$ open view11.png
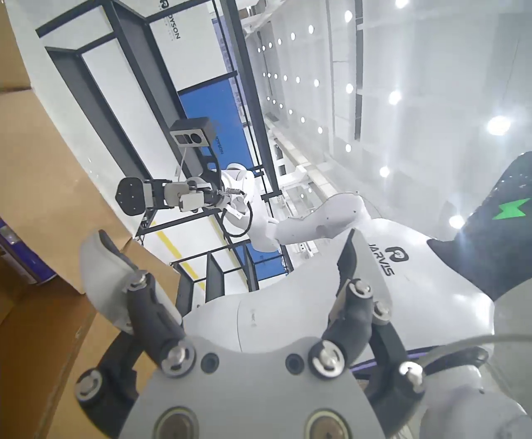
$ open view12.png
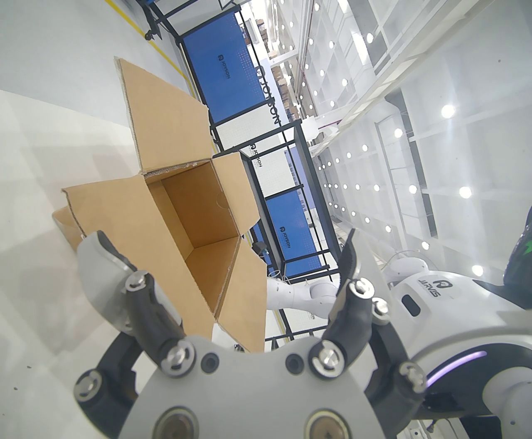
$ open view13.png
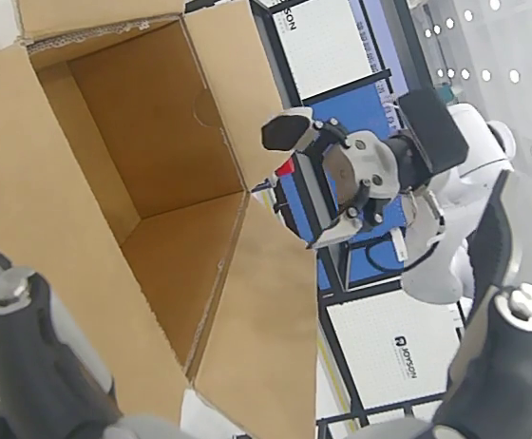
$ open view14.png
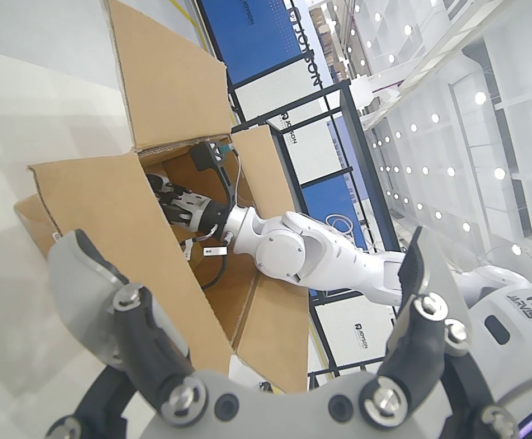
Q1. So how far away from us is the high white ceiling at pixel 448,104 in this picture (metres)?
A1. 4.78 m

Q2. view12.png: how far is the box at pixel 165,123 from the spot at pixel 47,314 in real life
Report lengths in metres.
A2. 0.28 m

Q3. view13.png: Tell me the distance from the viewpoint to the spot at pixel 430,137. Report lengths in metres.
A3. 0.35 m

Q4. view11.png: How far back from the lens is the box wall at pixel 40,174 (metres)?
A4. 0.22 m

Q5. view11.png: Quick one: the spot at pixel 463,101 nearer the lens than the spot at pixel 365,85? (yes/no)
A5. yes

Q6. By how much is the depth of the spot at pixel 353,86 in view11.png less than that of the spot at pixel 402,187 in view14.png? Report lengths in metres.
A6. 2.05 m

